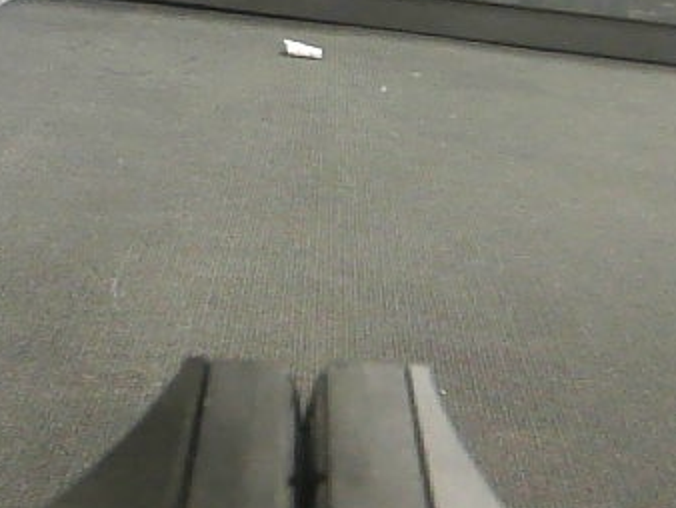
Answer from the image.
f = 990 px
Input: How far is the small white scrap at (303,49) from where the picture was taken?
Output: 0.855m.
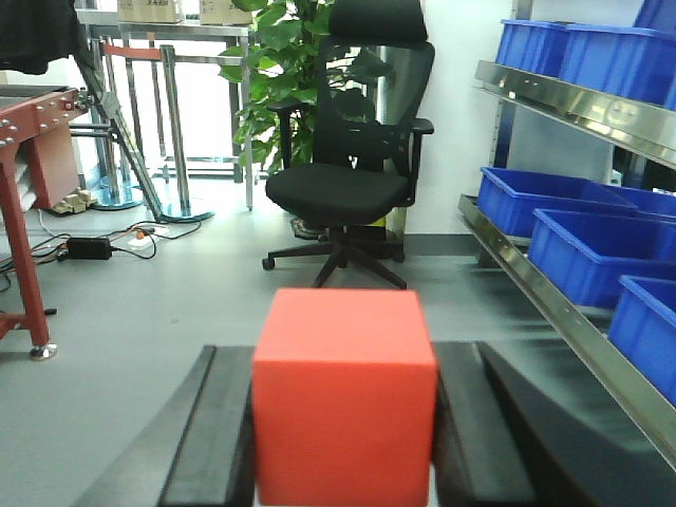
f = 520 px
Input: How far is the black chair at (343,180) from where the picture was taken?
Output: 2.035m.
